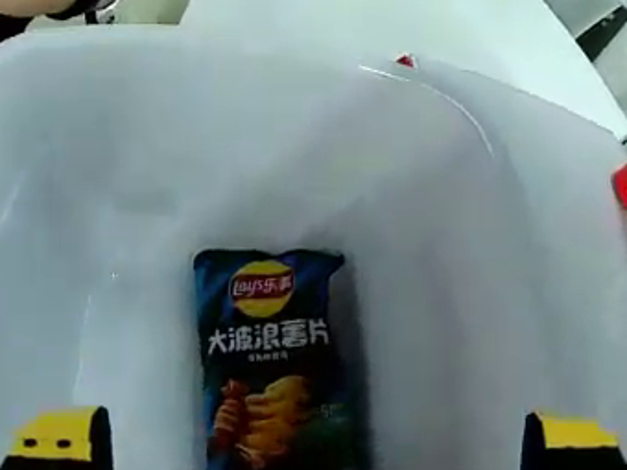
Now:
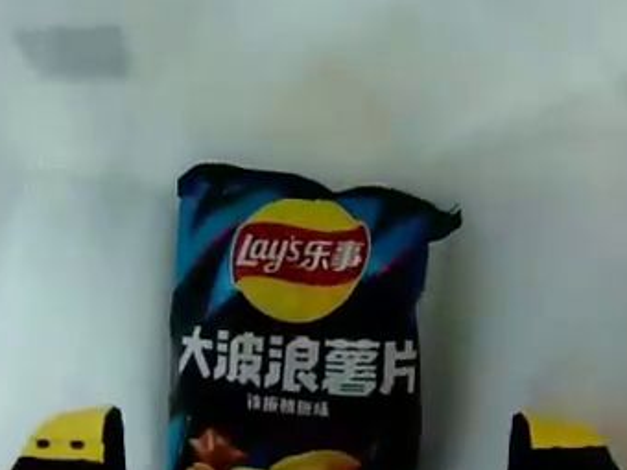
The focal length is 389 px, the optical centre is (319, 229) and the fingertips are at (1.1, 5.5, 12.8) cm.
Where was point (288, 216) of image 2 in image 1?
[254, 269]
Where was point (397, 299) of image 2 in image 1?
[312, 299]
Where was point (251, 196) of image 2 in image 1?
[235, 263]
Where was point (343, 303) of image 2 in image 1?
[286, 304]
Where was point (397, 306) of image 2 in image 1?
[313, 302]
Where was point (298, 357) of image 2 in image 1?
[269, 332]
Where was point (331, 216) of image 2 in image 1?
[274, 266]
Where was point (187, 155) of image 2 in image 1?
[198, 247]
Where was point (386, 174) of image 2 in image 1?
[301, 243]
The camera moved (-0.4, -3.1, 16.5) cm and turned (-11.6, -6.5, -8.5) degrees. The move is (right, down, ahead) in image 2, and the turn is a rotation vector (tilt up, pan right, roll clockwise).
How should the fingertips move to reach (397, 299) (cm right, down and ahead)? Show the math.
Match in image 1: (312, 299)
Lens distortion: small
With the camera's turn undone = (312, 299) rotated by (11.6, 6.5, 8.5) degrees = (352, 221)
Disparity in y = 221 - 299 = -78 px
Pixels from centre = 221 - 229 = -8 px
Depth = (focal length · move down - pixels from centre · move ahead) / disparity = (389 · (-3.1) - (-8) · 16.5) / (-78) = (-1205.9 - (-132)) / (-78) = -1073.9 / (-78) = 13.8 cm
Right of the camera = (x - centre x) · depth / focal length = (397 - 319) · 13.8 / 389 = 2.8 cm
Down from the camera = (y - centre y) · depth / focal length = (299 - 229) · 13.8 / 389 = 2.5 cm
Offset = (right, down, depth) - fingertips = (2.8, 2.5, 13.8) - (1.1, 5.5, 12.8) = (1.7, -3.0, 1.0) cm
Would closing now pinch that exact spot? no
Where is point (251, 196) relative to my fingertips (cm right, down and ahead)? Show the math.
Match in image 1: (235, 263)
Lens distortion: too large to triangulate
Depth ≈ 16.0 cm
Right of the camera = (x - centre x) · depth / focal length = (251 - 319) · 16.0 / 389 = -2.8 cm
Down from the camera = (y - centre y) · depth / focal length = (196 - 229) · 16.0 / 389 = -1.4 cm
Offset = (right, down, depth) - fingertips = (-2.8, -1.4, 16.0) - (1.1, 5.5, 12.8) = (-3.9, -6.9, 3.2) cm
Would closing now pinch that exact spot? no
